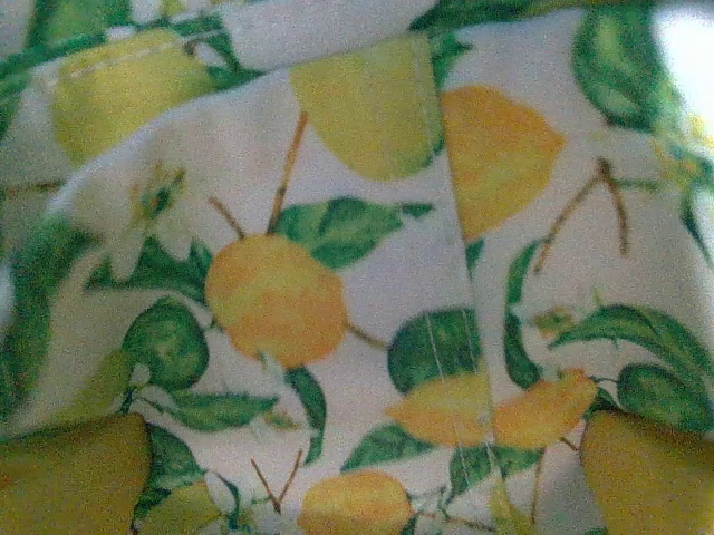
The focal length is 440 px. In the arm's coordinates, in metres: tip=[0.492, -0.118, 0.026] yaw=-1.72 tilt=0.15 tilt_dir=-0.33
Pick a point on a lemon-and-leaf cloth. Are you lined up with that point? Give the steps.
Lemon-and-leaf cloth: pixel (335, 279)
Where the gripper would land: (365, 433)
Gap right in the image ≈ -0.006 m
Gap up in the image ≈ 0.033 m
Image right, in the arm's axes = (cos(yaw), sin(yaw)) = (cos(-1.72), sin(-1.72)) = (-0.149, -0.989)
Image up, in the arm's axes = (-sin(yaw), cos(yaw)) = (0.989, -0.149)
Move = gap right · image right + gap up · image up = -0.006 · (-0.149, -0.989) + 0.033 · (0.989, -0.149) = (0.034, 0.001) m
Goal = tip + move = (0.492, -0.118) + (0.034, 0.001) = (0.526, -0.117) m
Distance to move = √(0.034² + 0.001²) = 0.034 m
Lined up (within 0.02 m)? 0.034 ≥ 0.02, so no
